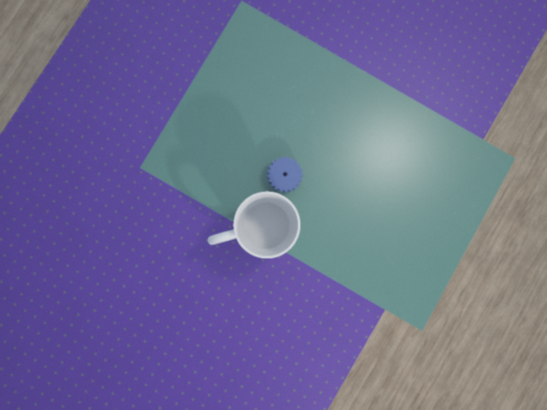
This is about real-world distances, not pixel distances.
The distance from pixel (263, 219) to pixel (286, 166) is 73 mm.
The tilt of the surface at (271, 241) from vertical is 90°.
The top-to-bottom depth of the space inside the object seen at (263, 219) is 69 mm.
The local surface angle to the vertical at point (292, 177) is 90°.
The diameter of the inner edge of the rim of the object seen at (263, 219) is 69 mm.
